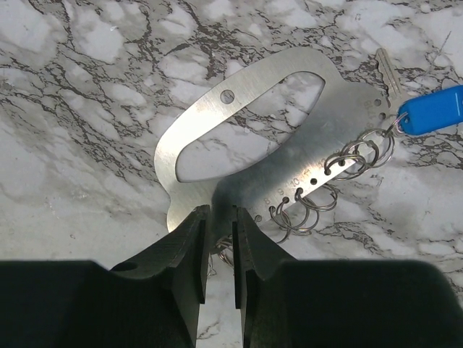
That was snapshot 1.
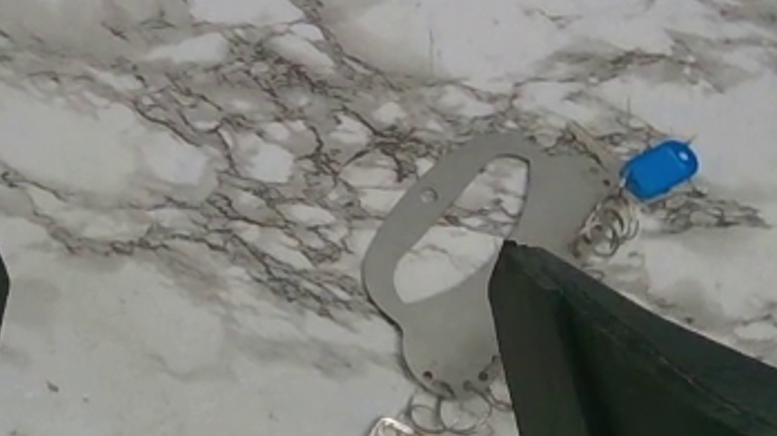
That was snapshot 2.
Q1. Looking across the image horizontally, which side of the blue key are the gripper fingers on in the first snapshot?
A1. left

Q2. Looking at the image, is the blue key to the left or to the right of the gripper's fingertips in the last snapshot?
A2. right

